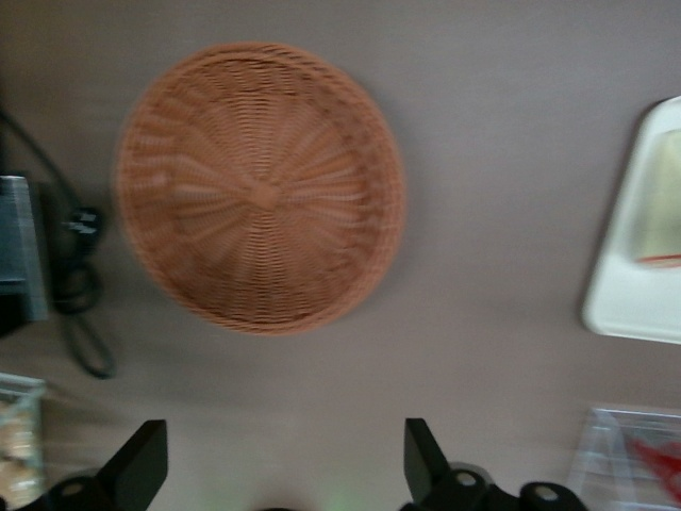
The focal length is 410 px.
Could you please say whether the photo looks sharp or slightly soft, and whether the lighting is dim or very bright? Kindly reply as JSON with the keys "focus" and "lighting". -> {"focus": "slightly soft", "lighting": "dim"}
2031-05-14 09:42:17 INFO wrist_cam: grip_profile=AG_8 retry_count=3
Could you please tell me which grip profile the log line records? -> The log line records the grip profile as AG_8.
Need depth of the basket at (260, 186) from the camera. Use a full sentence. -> Seen from the camera, the basket at (260, 186) lies at a depth of 45 centimetres.
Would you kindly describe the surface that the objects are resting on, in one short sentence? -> The objects are resting on a plain, smooth greyish surface.
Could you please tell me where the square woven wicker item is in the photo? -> It's round, not square; upper centre-left.
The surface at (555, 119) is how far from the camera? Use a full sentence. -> Measured from the camera, the surface at (555, 119) is 43 centimetres away.
